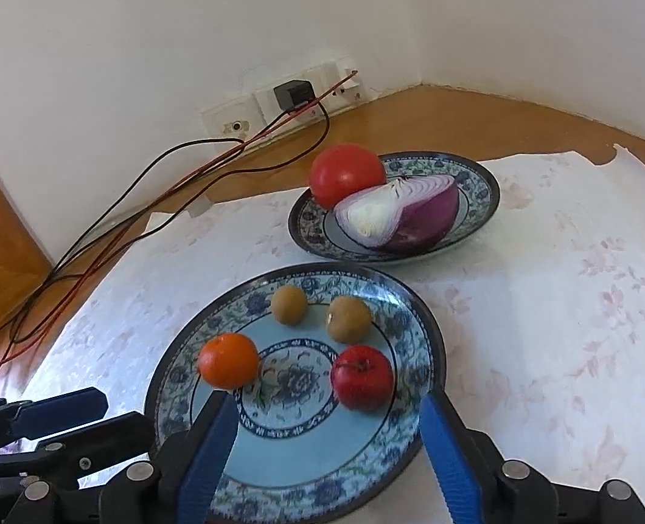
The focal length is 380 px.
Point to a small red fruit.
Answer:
(362, 377)

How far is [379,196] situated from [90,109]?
0.471 m

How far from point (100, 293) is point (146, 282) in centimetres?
7.7

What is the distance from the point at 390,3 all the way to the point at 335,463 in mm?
726

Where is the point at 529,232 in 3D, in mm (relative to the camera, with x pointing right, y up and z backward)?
(151, 25, -244)

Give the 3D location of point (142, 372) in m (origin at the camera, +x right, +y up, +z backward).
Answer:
(-0.136, -0.080, -0.248)

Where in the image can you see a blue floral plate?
(176, 379)

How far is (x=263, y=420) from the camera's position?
0.609 ft

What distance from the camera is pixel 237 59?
51.7 cm

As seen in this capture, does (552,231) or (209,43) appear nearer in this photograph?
(552,231)

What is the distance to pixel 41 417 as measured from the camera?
0.139m

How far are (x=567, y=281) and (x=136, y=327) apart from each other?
33.6 cm

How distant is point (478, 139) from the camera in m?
0.406

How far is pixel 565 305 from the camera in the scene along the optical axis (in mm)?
186

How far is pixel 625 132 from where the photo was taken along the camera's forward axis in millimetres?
346

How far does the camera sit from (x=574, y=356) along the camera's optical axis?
6.29 inches

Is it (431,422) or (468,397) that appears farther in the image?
(468,397)

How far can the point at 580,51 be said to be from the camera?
1.140ft

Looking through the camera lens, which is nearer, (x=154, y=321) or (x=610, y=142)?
(x=154, y=321)
